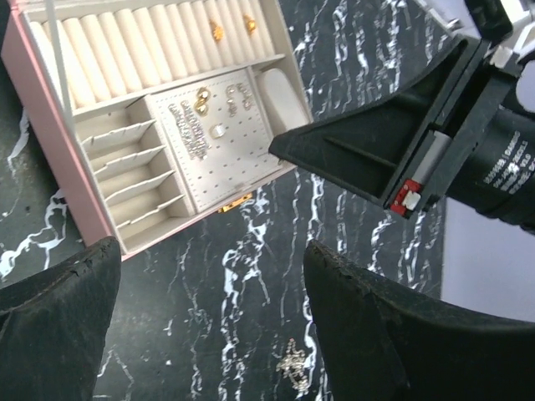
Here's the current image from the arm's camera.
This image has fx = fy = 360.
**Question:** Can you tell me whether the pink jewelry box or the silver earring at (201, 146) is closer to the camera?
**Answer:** pink jewelry box

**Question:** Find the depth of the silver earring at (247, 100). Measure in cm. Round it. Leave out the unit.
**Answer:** 32

